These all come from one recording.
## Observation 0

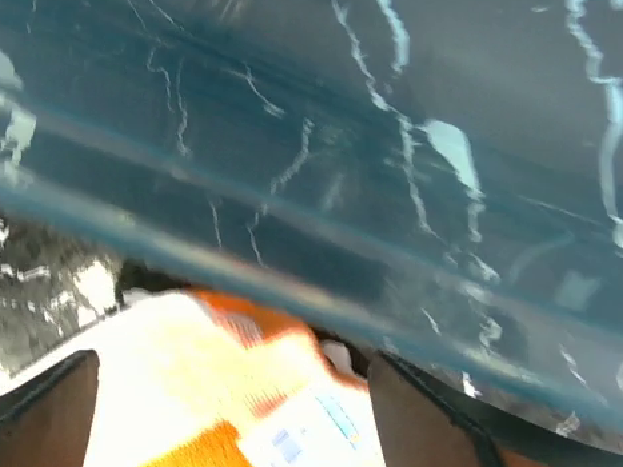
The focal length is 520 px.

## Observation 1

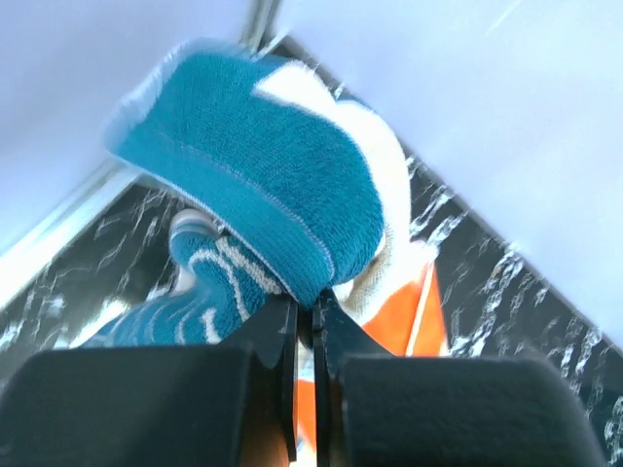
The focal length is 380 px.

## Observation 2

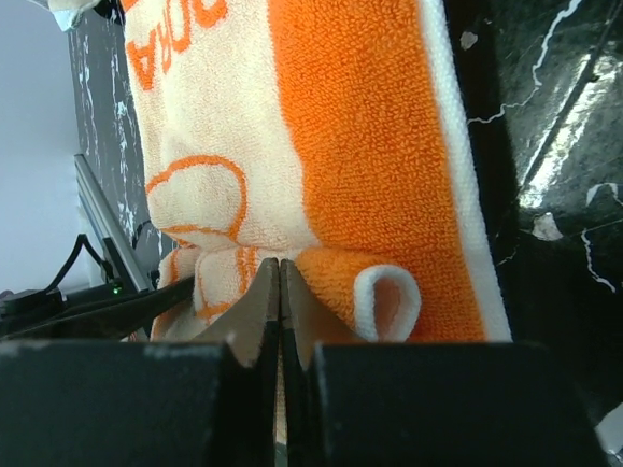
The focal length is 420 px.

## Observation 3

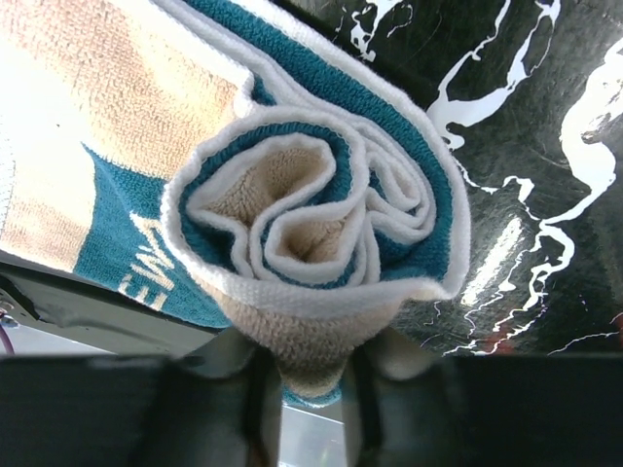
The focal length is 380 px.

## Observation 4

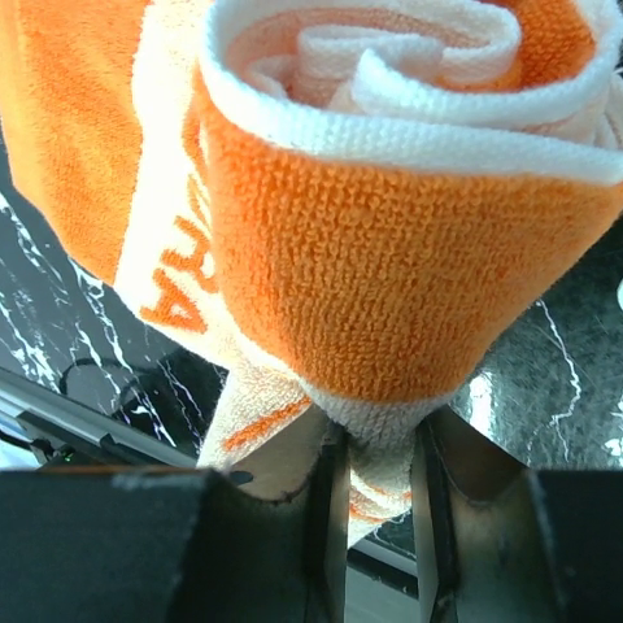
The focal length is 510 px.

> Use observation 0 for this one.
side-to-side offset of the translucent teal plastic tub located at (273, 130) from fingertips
About 1.2 centimetres right.
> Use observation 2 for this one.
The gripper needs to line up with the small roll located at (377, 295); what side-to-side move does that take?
Around 2.7 centimetres right.
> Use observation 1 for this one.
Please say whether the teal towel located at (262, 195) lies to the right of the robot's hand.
no
